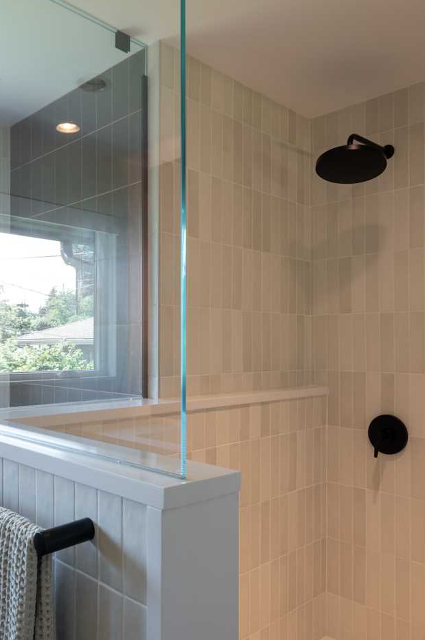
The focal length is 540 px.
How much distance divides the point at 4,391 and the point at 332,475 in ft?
5.37

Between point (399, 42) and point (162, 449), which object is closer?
point (162, 449)

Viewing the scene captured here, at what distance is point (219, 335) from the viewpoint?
2.07 metres

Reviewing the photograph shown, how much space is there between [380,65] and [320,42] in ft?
0.99

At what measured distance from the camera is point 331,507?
2.43 metres

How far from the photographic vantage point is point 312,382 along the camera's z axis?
251cm

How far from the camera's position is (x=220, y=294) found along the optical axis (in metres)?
2.08

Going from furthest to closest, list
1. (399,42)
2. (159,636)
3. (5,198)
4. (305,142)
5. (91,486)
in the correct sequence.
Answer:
(305,142) → (399,42) → (5,198) → (91,486) → (159,636)

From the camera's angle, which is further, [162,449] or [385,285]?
[385,285]

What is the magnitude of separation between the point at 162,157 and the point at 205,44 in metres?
0.97

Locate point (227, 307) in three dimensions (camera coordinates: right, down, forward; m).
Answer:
(0.05, -0.04, 2.11)

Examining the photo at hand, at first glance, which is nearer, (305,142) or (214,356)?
(214,356)

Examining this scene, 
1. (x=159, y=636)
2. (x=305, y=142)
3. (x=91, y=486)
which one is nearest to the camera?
(x=159, y=636)

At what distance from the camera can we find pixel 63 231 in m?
1.34

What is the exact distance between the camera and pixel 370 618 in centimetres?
226

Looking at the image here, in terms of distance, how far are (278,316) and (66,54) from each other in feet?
4.35

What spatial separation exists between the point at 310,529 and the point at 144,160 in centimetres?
177

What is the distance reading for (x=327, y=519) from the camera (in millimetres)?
2438

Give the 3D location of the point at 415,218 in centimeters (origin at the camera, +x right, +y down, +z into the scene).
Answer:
(80, -40, 224)

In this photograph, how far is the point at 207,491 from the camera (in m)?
0.72

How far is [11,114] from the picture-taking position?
1.45 meters

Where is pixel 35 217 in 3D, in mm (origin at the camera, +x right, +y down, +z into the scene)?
(-450, -255, 1352)

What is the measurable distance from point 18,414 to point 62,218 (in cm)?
50
